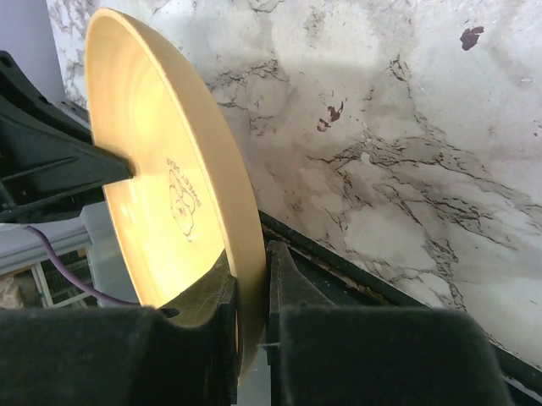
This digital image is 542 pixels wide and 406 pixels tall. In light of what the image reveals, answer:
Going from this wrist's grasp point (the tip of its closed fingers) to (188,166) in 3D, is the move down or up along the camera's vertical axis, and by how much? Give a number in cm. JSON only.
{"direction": "up", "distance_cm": 3.9}

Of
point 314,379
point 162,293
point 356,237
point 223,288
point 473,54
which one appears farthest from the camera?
point 162,293

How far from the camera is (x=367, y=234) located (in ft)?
0.687

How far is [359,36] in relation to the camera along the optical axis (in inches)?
6.94

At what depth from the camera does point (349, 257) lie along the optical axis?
0.226 meters

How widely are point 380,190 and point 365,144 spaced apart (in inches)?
1.12

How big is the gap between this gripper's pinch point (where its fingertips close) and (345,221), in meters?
0.088

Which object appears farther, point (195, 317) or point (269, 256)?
point (269, 256)

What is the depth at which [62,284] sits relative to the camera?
7.879ft

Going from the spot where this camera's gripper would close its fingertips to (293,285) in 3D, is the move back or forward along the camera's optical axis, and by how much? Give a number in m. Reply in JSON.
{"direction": "back", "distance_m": 0.055}

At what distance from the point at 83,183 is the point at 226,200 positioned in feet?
0.635

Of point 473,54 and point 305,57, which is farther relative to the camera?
point 305,57

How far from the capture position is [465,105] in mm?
150

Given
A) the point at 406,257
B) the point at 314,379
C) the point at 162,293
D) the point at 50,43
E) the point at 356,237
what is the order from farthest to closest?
the point at 50,43 > the point at 162,293 > the point at 356,237 > the point at 406,257 > the point at 314,379

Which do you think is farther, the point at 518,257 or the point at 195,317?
the point at 518,257

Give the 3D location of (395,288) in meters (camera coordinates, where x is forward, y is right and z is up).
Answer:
(0.205, 0.076, -0.051)

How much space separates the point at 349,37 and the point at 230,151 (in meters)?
0.120

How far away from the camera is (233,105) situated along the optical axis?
267 mm

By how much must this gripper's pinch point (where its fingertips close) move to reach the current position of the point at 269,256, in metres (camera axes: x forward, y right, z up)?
(-0.026, 0.004, 0.001)

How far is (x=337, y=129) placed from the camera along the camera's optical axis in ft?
0.667

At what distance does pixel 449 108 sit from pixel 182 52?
237 mm

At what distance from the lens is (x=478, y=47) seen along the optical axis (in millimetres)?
140

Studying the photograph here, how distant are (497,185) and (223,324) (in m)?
0.142

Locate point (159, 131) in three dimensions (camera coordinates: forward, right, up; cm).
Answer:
(18.4, -6.3, 4.1)

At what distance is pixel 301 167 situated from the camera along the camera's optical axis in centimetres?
23.3

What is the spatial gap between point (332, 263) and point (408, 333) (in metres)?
0.213

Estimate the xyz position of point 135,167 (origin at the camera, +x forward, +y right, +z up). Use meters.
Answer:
(0.231, -0.096, 0.027)
